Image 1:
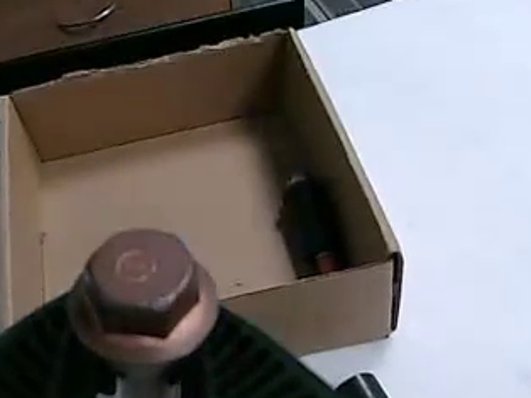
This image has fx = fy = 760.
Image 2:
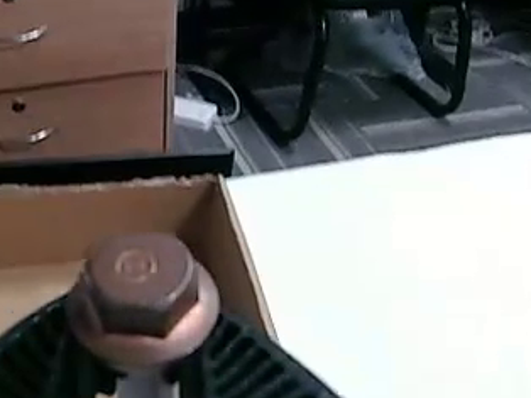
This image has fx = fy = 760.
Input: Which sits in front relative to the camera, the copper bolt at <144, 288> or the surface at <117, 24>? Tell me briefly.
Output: Looks like the copper bolt at <144, 288>.
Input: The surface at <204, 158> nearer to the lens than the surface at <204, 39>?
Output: yes
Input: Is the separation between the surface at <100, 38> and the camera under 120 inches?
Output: yes
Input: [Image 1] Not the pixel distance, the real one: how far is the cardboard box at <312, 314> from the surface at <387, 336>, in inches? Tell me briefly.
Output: Around 1.6 inches, point to point.
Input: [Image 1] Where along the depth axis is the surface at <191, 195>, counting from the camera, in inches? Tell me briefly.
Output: About 15.5 inches from the camera.
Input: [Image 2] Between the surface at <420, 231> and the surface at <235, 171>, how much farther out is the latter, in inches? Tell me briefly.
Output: Around 51.2 inches, I think.
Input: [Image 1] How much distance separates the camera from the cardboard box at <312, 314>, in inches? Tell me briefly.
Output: Somewhere near 12.2 inches.
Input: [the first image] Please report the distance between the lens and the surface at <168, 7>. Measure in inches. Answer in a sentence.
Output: I'd say 52.4 inches.
